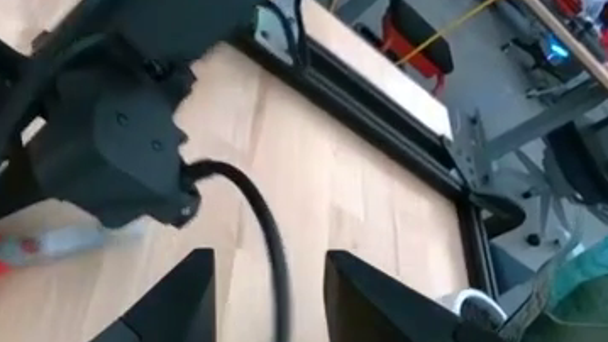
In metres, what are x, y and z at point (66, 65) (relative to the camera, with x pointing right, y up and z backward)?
(-0.095, 0.043, -0.206)

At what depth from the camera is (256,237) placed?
0.413m

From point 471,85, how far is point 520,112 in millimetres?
617

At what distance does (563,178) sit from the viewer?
119.43 inches

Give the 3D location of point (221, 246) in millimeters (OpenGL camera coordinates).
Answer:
(-60, -54, -384)

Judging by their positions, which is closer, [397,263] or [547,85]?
[397,263]

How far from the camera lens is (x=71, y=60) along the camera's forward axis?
8.10 inches

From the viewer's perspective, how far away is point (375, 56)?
716mm

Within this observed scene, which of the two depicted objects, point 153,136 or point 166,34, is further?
point 153,136

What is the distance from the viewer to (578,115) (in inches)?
116.58

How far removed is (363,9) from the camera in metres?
2.559

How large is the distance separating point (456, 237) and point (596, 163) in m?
2.636

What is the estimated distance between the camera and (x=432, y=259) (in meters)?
0.585

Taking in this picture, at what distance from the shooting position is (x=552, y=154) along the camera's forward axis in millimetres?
3074

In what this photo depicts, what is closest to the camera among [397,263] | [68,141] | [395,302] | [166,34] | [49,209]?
[395,302]

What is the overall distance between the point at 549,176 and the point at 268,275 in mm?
3041

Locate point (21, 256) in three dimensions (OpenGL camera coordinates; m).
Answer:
(-0.153, -0.046, -0.273)

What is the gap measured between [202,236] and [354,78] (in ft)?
0.981

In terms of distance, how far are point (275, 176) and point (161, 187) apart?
0.263 m

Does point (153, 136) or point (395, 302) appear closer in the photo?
point (395, 302)

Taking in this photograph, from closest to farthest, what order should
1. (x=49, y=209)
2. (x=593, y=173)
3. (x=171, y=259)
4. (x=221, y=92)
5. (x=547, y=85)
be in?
(x=49, y=209) → (x=171, y=259) → (x=221, y=92) → (x=593, y=173) → (x=547, y=85)

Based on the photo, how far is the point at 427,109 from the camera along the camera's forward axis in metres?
0.745

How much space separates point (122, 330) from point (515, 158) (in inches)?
136.97
